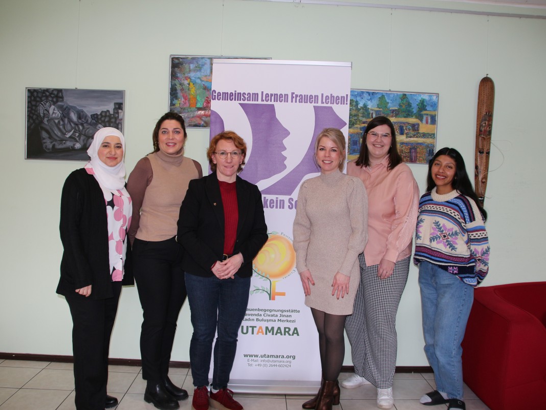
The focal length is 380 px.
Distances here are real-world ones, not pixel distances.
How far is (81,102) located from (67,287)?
1607 mm

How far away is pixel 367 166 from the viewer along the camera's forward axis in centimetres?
242

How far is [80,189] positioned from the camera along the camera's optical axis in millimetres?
1946

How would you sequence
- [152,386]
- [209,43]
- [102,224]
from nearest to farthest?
[102,224] < [152,386] < [209,43]

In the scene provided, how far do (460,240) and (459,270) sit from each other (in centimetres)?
18

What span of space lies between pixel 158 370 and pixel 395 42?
2844 mm

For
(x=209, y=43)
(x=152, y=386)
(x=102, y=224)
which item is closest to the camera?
(x=102, y=224)

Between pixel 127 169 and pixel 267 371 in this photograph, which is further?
pixel 127 169

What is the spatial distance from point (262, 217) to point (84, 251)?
3.15ft

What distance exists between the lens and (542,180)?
9.87ft

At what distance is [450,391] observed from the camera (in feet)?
7.94

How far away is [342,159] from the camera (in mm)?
2222

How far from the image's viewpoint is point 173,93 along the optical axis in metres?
2.93

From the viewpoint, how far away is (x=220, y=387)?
2.34 m

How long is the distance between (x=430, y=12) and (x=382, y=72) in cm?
59

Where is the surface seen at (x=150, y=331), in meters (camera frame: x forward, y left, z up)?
(2.28, 0.72, -0.74)

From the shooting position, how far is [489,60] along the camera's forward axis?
2957 millimetres

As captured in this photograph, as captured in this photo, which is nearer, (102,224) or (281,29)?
(102,224)

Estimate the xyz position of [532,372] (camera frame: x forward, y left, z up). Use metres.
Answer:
(2.25, -1.55, -1.00)

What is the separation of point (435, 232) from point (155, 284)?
1693 mm

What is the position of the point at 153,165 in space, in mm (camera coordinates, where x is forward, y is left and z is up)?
(2291, 704, 234)

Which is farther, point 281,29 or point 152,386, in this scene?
point 281,29

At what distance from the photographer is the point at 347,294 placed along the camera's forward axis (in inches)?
84.1
